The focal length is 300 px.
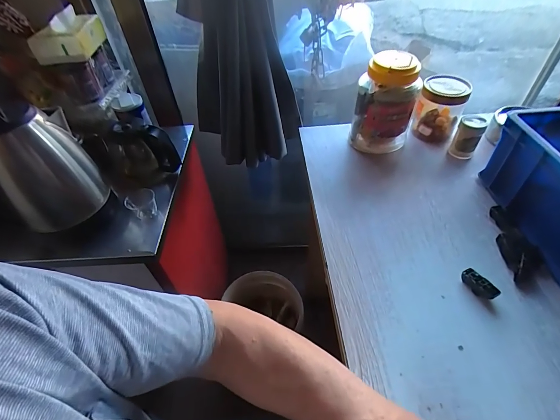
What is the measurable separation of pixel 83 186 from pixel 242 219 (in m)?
0.840

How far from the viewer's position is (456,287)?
1.376 ft

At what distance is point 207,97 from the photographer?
2.546ft

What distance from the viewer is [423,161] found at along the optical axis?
0.614 m

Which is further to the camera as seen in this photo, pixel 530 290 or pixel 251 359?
pixel 530 290

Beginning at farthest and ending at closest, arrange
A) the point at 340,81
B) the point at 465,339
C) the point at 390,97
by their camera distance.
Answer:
1. the point at 340,81
2. the point at 390,97
3. the point at 465,339

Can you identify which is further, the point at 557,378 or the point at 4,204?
the point at 4,204

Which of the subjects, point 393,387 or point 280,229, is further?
point 280,229

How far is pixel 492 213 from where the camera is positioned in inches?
19.70

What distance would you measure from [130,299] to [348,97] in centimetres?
106.0

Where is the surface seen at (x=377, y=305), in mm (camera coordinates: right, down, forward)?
(130, 128, 409)

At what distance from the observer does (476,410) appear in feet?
1.064

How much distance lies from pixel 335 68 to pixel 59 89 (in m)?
0.821

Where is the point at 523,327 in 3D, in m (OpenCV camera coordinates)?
(0.304, 0.146, 0.380)

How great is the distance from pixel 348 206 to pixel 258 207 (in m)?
0.857

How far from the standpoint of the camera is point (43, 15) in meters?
0.541

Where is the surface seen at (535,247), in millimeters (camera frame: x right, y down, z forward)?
(363, 54, 433)

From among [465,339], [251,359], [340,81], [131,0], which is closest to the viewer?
[251,359]

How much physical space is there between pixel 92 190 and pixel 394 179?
55.6 cm

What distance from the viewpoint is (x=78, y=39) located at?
53.2 cm

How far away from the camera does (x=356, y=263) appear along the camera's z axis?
0.454 m

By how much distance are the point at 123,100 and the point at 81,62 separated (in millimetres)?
105

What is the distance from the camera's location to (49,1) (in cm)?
54.7
